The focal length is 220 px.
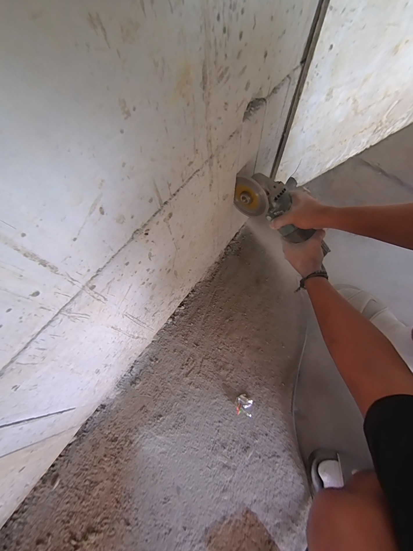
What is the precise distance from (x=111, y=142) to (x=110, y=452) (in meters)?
0.609

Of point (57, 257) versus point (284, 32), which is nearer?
point (57, 257)

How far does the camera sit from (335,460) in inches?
17.88

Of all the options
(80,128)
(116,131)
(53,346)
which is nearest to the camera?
(80,128)

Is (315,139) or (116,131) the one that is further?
(315,139)

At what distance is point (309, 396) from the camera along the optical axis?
1.693 ft

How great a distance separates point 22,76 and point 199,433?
1.998ft

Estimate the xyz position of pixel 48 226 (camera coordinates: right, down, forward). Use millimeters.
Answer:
(-130, -40, 182)

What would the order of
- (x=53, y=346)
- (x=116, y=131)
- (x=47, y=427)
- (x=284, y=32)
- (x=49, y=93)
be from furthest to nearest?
(x=47, y=427), (x=284, y=32), (x=53, y=346), (x=116, y=131), (x=49, y=93)

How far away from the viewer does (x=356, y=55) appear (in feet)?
1.448

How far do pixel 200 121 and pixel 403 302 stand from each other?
2.230 ft

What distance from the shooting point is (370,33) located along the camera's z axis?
41.9cm

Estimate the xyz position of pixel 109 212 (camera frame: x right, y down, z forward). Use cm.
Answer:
(-9.9, -6.4, 22.8)

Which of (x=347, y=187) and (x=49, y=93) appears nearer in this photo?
(x=49, y=93)

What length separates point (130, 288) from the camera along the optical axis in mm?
343

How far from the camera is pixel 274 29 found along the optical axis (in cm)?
28.4

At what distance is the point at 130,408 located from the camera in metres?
0.532

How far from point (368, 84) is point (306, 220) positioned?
0.413 metres

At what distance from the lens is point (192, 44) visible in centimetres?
20.1

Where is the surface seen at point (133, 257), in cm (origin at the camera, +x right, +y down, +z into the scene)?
(-10.1, -2.5, 30.7)

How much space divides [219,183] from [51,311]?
320 millimetres

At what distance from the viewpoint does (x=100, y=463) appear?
0.487 meters

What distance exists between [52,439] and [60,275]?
1.287ft
